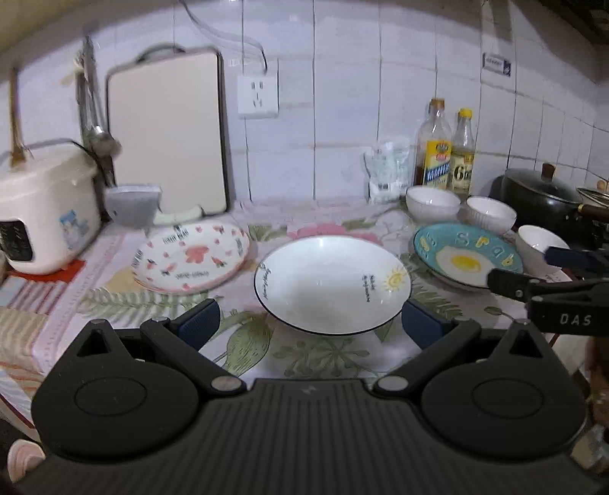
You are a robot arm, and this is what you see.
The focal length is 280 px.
How wide is the white sun plate at column 331, row 284, so I know how far to open the claw? Report lengths in mm. Digits only. 199
Estimate the true distance between the pink patterned plate at column 190, row 257 and the dark pot at column 540, row 194. Report lengths in mm. Digits only. 746
Farther one, the floral cloth or the dark pot? dark pot
Which of these is closer to the viewer: the pink patterned plate at column 190, row 257 or the white sun plate at column 331, row 284? white sun plate
